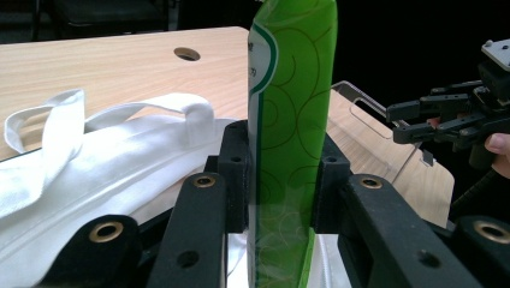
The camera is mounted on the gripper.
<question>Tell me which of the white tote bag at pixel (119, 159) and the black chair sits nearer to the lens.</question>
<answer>the white tote bag</answer>
